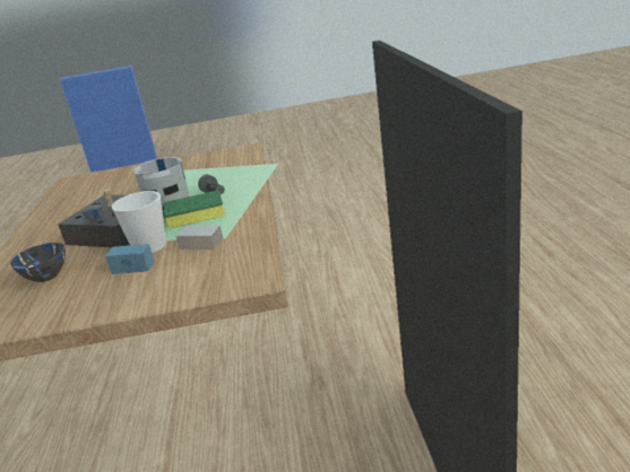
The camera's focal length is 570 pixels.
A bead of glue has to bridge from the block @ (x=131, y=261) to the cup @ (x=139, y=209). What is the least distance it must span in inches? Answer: 1 inch.
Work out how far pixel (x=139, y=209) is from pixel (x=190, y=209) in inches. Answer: 5 inches.
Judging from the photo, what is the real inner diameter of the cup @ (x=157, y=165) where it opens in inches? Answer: 3 inches.
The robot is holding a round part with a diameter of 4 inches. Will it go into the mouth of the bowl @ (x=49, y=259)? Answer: No.
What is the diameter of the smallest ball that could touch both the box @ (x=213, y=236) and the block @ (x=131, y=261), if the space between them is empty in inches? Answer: 2 inches.
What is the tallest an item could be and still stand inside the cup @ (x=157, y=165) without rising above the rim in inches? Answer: 3 inches.
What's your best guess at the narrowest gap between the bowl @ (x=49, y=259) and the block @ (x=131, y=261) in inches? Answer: 3 inches.
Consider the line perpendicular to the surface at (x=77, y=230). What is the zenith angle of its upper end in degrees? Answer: 88°.
